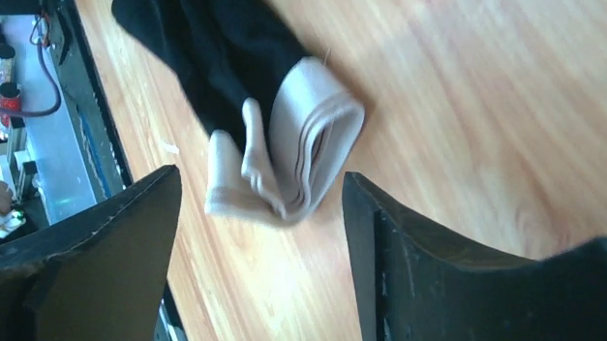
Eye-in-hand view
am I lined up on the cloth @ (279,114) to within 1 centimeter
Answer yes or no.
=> No.
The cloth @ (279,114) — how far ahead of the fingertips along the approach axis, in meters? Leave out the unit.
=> 0.056
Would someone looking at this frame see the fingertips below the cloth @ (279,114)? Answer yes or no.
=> Yes.
